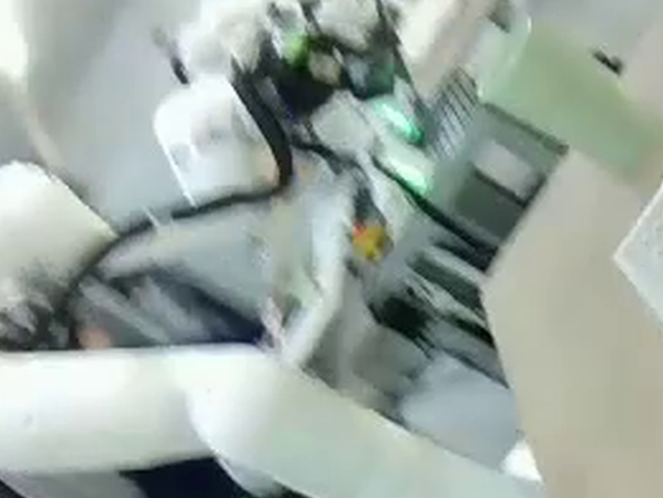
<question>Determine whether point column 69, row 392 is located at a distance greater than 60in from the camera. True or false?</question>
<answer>false</answer>
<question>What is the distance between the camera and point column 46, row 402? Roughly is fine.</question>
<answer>I'd estimate 34in.</answer>
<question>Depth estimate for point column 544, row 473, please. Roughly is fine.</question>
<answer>Roughly 27in.</answer>
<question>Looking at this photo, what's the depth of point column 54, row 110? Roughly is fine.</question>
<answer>About 201in.</answer>
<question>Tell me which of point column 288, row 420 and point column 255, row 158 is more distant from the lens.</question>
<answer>It would be point column 255, row 158.</answer>
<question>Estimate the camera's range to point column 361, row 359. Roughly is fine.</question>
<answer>102in from the camera.</answer>
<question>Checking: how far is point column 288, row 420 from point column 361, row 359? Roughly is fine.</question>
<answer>68in or so.</answer>
